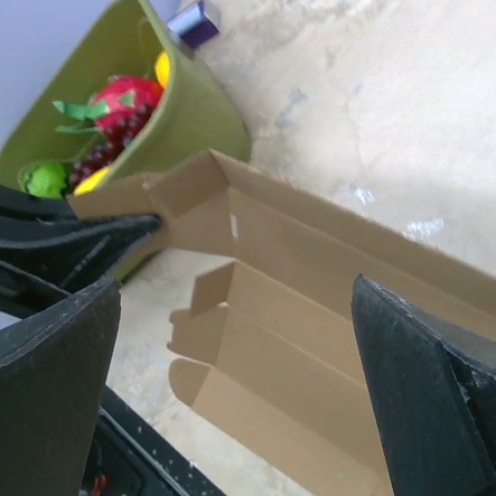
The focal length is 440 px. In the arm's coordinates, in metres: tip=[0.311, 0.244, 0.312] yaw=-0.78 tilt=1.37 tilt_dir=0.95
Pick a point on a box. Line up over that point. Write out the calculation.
Box: at (269, 367)
Going straight down, the gripper lands at: (458, 376)
Offset right in the picture ≈ -0.131 m
Offset up in the picture ≈ 0.010 m
Picture right, in the arm's axes = (cos(yaw), sin(yaw)) = (cos(-0.78), sin(-0.78)) = (0.711, -0.703)
Picture up, in the arm's axes = (-sin(yaw), cos(yaw)) = (0.703, 0.711)
Move = offset right × picture right + offset up × picture up = -0.131 × (0.711, -0.703) + 0.010 × (0.703, 0.711) = (-0.086, 0.099) m
Goal = tip + move = (0.311, 0.244) + (-0.086, 0.099) = (0.225, 0.343) m
Distance to move = √((-0.086)² + 0.099²) = 0.131 m
Already lined up (within 0.02 m)? 0.131 ≥ 0.02, so no
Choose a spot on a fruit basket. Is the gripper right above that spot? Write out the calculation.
Fruit basket: at (195, 118)
Going straight down, the gripper lands at: (458, 376)
Offset right in the picture ≈ -0.184 m
Offset up in the picture ≈ 0.274 m
Picture right, in the arm's axes = (cos(yaw), sin(yaw)) = (cos(-0.78), sin(-0.78)) = (0.711, -0.703)
Picture up, in the arm's axes = (-sin(yaw), cos(yaw)) = (0.703, 0.711)
Move = offset right × picture right + offset up × picture up = -0.184 × (0.711, -0.703) + 0.274 × (0.703, 0.711) = (0.062, 0.324) m
Goal = tip + move = (0.311, 0.244) + (0.062, 0.324) = (0.373, 0.568) m
Distance to move = √(0.062² + 0.324²) = 0.330 m
Lined up (within 0.02 m)? 0.330 ≥ 0.02, so no
